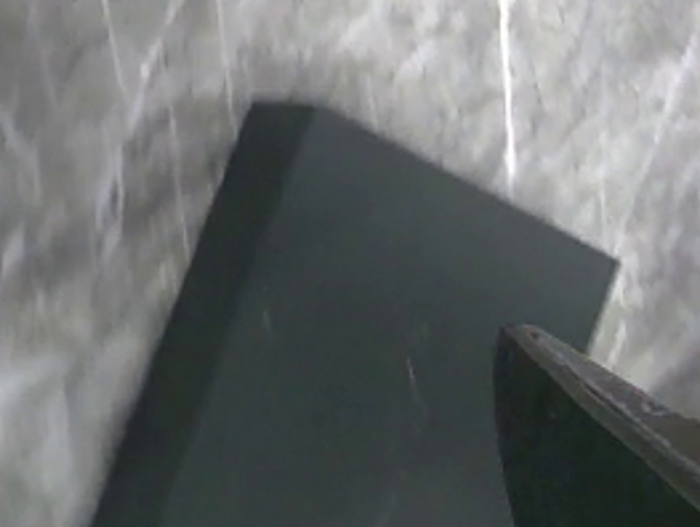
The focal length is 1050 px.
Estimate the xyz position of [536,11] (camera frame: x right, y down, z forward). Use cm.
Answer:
(4.7, -6.4, 27.0)

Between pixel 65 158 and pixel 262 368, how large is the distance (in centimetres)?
5.7

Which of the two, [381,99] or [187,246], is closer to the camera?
[187,246]

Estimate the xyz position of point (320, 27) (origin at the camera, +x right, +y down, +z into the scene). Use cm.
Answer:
(-0.7, -5.3, 23.3)

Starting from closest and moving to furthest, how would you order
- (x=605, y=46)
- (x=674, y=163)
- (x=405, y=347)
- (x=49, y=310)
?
(x=49, y=310) → (x=405, y=347) → (x=605, y=46) → (x=674, y=163)

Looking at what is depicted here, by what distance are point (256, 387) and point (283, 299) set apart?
0.018 metres

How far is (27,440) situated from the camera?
0.207 meters

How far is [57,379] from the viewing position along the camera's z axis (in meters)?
0.209

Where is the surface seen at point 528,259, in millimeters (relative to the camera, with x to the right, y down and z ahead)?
(40, -1, 245)

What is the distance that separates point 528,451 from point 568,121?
16.1 cm

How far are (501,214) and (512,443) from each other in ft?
0.331

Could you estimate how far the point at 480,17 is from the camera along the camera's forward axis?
0.850ft

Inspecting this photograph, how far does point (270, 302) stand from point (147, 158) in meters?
0.040

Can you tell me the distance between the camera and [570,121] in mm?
283

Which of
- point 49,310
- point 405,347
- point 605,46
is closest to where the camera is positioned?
point 49,310

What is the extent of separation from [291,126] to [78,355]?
0.064 meters

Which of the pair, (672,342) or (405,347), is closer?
(405,347)

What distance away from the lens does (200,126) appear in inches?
8.61

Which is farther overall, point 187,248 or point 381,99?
point 381,99

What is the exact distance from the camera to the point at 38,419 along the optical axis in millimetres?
208

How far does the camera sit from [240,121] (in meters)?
0.224

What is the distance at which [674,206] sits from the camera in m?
0.312

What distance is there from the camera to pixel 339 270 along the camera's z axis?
214 mm
